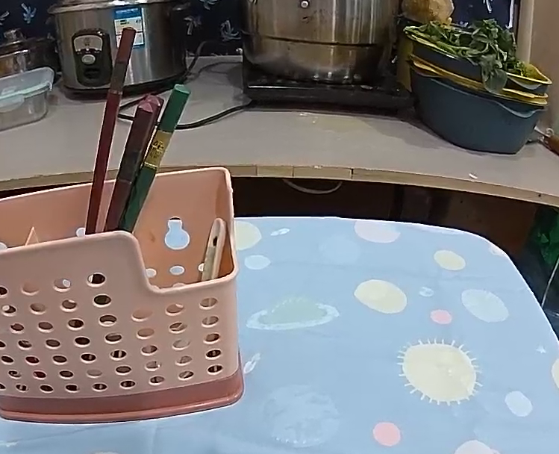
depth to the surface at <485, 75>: 565mm.
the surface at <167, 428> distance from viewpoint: 272mm.
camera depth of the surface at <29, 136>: 653mm.
